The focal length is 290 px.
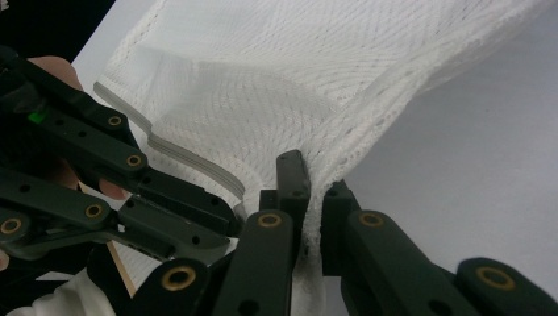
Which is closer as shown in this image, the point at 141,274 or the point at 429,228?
the point at 429,228

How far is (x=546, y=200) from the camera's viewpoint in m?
0.101

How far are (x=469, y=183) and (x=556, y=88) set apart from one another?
0.048 m

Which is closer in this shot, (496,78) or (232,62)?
(496,78)

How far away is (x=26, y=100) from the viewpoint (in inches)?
4.18

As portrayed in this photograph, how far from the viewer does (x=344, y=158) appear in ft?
0.296

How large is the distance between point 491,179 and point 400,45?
72mm

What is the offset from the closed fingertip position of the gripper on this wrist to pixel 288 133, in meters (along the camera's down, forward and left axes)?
(-0.022, 0.045, 0.003)

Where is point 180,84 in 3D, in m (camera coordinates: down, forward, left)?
(-0.057, 0.221, 0.075)

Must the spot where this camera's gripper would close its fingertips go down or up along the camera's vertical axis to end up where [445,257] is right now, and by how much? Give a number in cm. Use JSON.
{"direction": "down", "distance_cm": 3.0}

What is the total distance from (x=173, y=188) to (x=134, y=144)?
1.46 inches

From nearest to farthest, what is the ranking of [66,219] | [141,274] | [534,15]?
[66,219], [534,15], [141,274]

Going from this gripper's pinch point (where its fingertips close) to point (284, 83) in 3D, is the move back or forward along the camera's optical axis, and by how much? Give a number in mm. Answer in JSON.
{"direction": "forward", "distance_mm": 56}

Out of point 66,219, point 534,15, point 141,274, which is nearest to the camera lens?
point 66,219

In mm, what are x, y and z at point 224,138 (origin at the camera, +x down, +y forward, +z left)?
(-13, 181, 34)

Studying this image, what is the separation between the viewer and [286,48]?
0.604ft

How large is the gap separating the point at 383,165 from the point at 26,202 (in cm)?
13.6

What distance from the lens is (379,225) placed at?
6.5 centimetres

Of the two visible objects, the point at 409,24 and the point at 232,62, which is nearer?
the point at 409,24

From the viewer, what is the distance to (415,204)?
0.120 meters

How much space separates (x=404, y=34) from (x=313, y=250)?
0.116 metres

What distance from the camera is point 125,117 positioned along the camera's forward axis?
11.8 centimetres

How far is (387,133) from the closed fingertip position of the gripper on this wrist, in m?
0.054

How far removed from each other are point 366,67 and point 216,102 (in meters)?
0.100

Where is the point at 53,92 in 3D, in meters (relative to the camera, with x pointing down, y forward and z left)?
(-0.026, 0.111, 0.088)

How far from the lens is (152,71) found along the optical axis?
0.249m

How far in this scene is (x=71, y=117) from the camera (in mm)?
111
